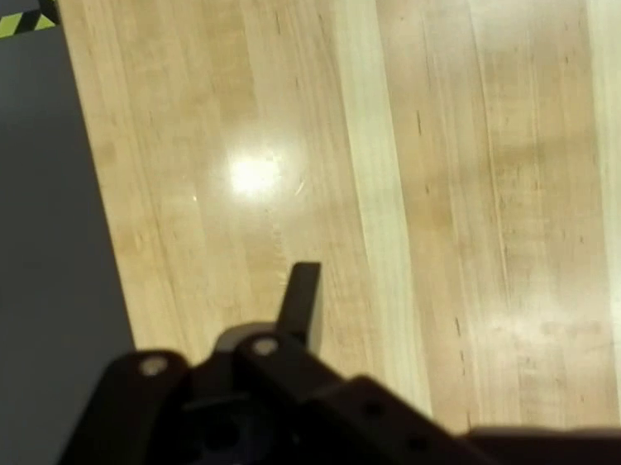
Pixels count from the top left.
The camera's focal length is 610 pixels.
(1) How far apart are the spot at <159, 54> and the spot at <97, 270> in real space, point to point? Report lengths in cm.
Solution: Roughly 148.5 centimetres
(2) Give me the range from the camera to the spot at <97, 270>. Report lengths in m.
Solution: Roughly 1.768 metres
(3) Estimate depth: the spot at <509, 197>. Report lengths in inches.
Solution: Roughly 12.6 inches
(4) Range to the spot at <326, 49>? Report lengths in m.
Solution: Roughly 0.341 metres
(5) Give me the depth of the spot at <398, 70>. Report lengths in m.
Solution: Roughly 0.327 metres
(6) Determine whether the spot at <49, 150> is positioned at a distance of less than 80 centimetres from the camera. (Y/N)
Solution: N
